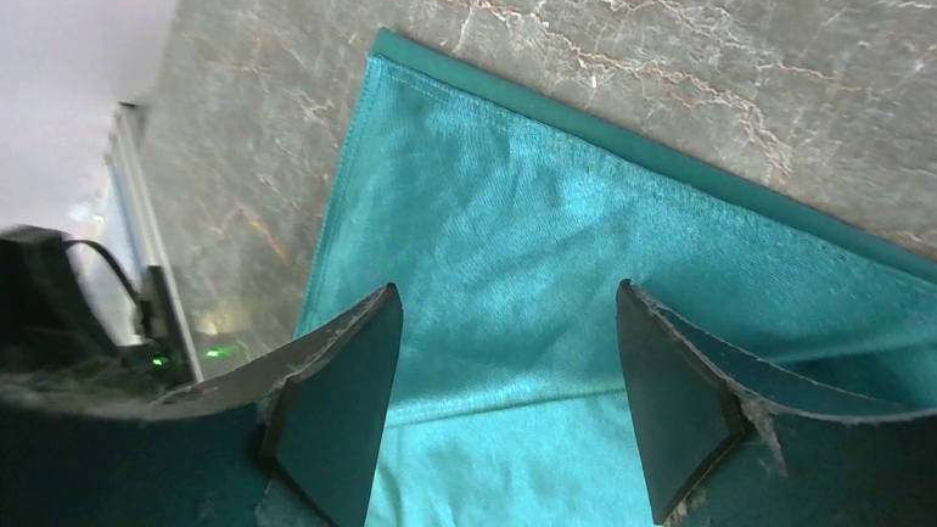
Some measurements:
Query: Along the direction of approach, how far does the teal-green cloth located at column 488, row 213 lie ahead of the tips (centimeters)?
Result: 5.2 centimeters ahead.
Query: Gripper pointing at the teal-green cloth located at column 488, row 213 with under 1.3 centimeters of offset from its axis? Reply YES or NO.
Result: NO.
